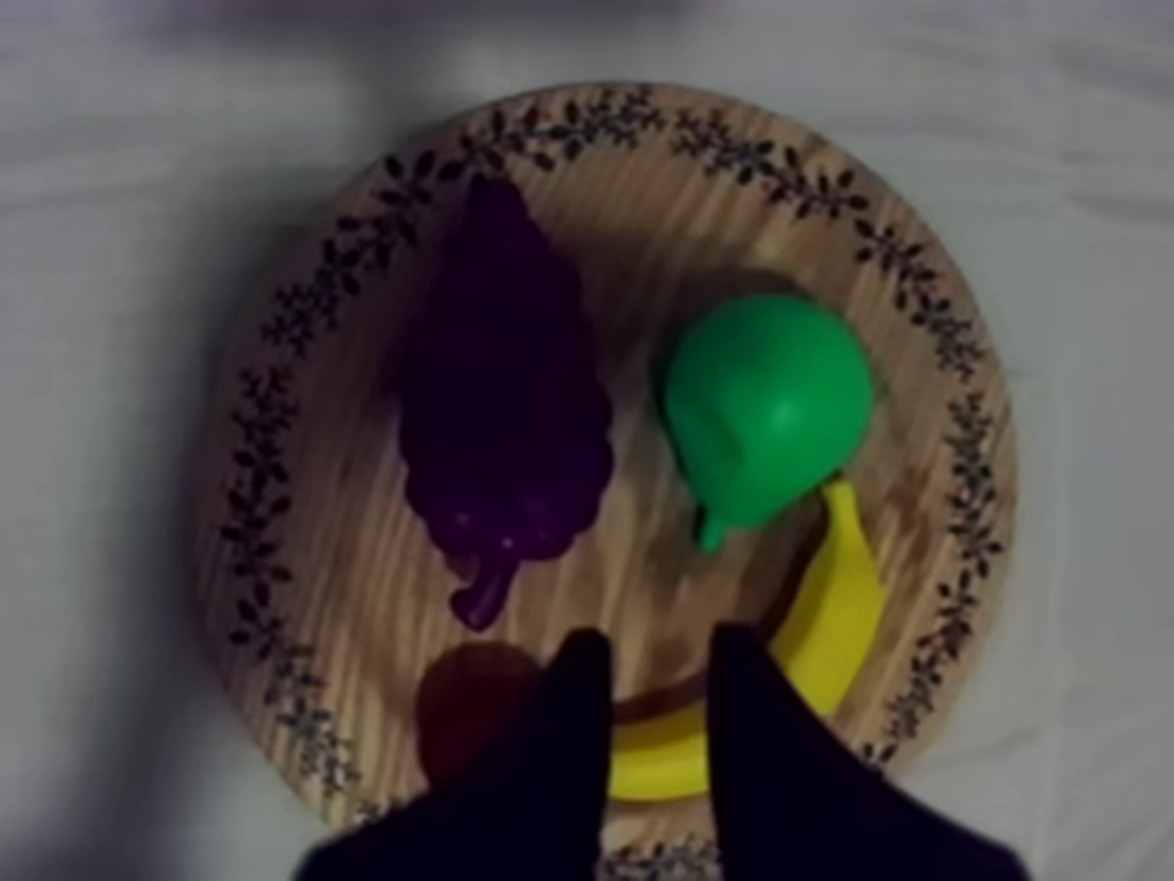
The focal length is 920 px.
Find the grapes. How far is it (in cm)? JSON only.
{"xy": [507, 399], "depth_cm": 24.8}
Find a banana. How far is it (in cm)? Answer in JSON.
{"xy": [821, 624], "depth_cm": 31.4}
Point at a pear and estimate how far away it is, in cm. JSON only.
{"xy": [762, 404], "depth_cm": 26.2}
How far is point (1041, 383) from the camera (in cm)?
36.4
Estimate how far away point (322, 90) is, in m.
0.257
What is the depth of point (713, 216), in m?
0.303
